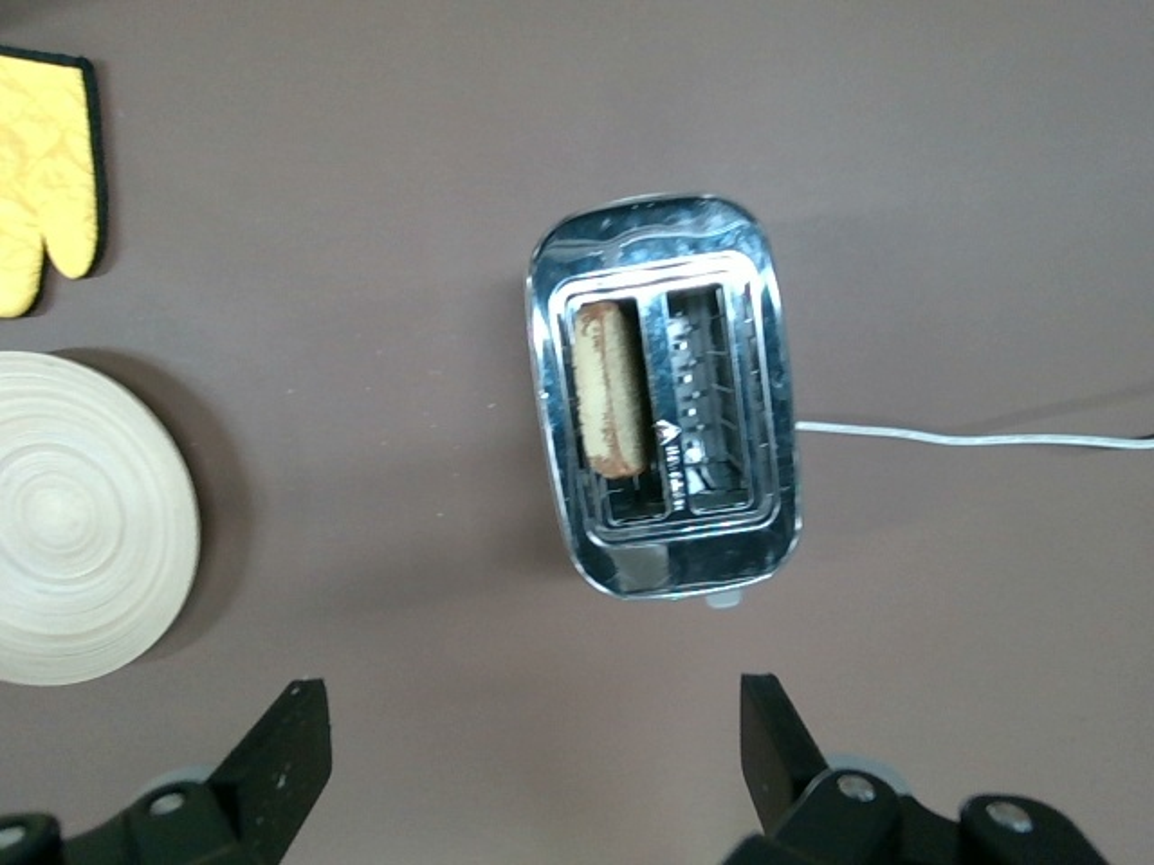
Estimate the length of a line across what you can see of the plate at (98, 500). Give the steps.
Actual size ~ 27.9 cm
Edges: (100, 373), (100, 674)
Size in the image = 674 - 373 = 301 px
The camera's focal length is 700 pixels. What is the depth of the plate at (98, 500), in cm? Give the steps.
Distance = focal length * actual size / size in the image = 700 * 27.9 / 301 = 64.9 cm
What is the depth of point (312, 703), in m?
0.142
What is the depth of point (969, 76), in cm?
55.9
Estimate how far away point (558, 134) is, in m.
0.582
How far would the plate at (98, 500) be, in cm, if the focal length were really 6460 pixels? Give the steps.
Distance = focal length * actual size / size in the image = 6460 * 27.9 / 301 = 598.8 cm
